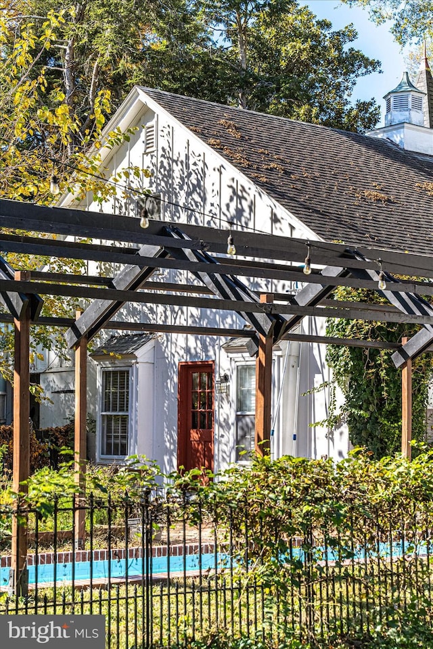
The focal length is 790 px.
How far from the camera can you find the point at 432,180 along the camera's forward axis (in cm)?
1644

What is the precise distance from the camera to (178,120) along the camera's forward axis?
1399 cm

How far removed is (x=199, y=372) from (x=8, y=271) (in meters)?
6.23

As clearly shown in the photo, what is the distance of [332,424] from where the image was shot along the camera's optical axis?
1130cm

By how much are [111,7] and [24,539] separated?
68.7ft

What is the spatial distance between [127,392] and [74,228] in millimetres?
8487

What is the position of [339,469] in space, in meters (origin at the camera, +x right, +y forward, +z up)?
(0.98, 6.27, -1.16)

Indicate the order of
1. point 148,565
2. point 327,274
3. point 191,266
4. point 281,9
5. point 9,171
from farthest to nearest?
point 281,9 > point 9,171 > point 327,274 > point 191,266 > point 148,565

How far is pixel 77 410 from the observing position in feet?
29.6

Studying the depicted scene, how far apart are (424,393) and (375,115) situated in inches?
784

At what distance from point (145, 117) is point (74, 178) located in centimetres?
222

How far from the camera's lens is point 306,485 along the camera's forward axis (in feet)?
19.2

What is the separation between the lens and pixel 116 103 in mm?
26391

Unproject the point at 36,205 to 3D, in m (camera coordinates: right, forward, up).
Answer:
(-1.44, 6.29, 0.95)

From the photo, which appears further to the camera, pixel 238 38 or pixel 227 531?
pixel 238 38

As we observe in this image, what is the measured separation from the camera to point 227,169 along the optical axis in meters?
13.2

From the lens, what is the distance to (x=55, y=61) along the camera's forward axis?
28141mm

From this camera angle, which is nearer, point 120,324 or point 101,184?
point 120,324

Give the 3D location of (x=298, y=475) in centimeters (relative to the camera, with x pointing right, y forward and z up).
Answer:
(63, 598, -115)

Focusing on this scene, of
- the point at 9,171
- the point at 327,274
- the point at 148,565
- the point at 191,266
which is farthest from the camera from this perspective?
the point at 9,171

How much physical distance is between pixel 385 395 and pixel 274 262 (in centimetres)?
265

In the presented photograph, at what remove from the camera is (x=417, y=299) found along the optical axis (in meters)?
9.27

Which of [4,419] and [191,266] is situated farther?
[4,419]
